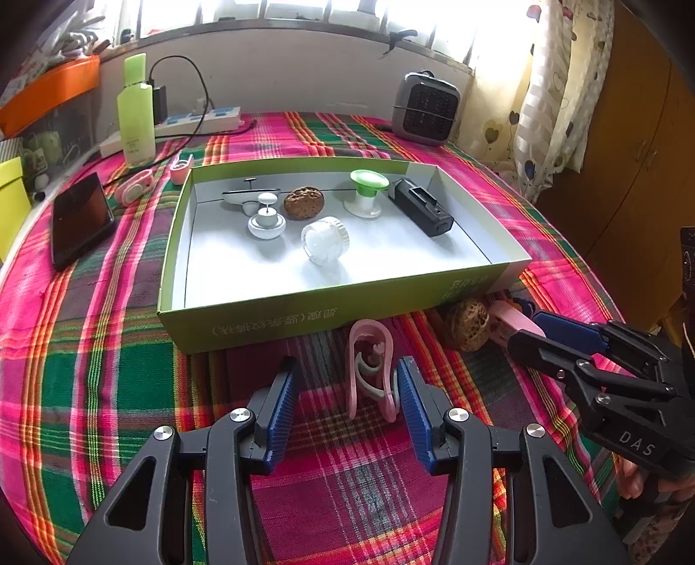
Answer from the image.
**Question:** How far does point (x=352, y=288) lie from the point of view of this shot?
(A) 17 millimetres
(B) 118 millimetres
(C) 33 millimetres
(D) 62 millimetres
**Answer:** (B) 118 millimetres

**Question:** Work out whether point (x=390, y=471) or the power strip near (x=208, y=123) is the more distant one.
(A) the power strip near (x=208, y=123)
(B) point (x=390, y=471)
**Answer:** (A) the power strip near (x=208, y=123)

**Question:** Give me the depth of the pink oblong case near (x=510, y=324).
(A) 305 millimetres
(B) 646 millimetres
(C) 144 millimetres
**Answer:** (C) 144 millimetres

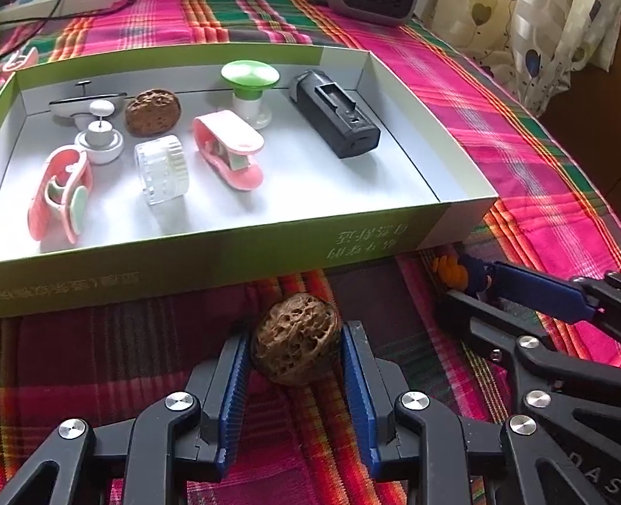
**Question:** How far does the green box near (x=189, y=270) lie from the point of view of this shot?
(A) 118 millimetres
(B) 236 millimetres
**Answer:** (A) 118 millimetres

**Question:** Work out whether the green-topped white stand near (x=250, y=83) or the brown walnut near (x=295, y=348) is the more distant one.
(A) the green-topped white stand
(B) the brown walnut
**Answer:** (A) the green-topped white stand

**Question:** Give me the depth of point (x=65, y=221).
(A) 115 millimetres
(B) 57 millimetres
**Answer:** (A) 115 millimetres

